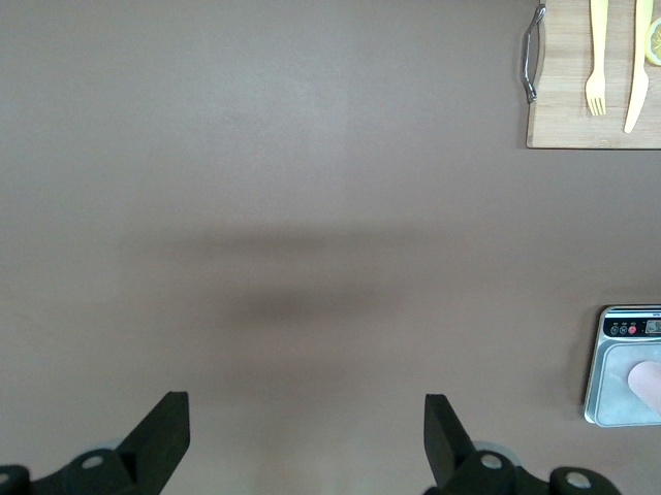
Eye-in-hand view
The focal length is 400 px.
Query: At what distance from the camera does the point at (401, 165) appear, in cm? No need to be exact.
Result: 55
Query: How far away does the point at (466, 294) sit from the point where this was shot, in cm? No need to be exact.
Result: 60
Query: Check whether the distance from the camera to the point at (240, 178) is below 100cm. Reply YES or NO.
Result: YES.
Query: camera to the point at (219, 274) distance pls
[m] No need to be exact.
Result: 0.56
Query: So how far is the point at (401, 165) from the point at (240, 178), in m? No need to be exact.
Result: 0.22
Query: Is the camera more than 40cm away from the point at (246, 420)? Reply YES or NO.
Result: YES.
